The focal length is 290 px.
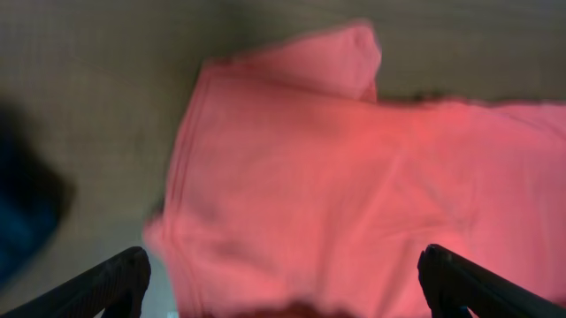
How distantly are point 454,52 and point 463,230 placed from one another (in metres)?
0.22

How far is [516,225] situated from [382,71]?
255 millimetres

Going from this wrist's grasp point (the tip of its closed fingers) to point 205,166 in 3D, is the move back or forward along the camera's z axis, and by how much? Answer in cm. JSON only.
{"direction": "forward", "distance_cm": 17.6}

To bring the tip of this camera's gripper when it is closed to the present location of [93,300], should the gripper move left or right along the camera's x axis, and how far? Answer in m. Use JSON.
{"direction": "left", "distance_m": 0.045}

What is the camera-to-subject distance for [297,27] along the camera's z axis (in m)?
0.30

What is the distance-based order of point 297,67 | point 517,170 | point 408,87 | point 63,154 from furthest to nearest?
point 517,170 > point 408,87 > point 297,67 > point 63,154

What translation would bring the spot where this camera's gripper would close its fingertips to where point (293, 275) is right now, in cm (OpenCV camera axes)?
(0.9, 7.9, 18.6)

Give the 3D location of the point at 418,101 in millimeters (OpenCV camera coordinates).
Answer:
(155, -69, 333)

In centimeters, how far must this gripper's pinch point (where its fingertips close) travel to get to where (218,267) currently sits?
19.2

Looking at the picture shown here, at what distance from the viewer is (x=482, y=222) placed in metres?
0.34

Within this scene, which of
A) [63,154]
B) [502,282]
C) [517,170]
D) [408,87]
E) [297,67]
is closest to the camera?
[502,282]

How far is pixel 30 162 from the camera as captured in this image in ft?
0.78

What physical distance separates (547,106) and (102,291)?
0.52 m

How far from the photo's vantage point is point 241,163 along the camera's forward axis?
27.9 cm

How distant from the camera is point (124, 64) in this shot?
26.1cm

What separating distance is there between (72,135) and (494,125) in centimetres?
46.1

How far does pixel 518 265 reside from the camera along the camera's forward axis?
1.134ft

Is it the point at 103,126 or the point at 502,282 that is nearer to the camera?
the point at 502,282

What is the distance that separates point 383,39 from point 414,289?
0.28 meters

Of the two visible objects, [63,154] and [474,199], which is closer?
[63,154]

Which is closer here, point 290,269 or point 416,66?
point 290,269

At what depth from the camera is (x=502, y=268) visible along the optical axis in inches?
13.35

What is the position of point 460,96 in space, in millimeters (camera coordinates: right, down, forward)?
(214, -77, 349)

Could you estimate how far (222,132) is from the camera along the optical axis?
0.909ft

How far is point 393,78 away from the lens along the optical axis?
32.9 centimetres

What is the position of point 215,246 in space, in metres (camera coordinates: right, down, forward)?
(-0.065, 0.081, 0.266)

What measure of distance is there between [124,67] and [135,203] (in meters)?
0.12
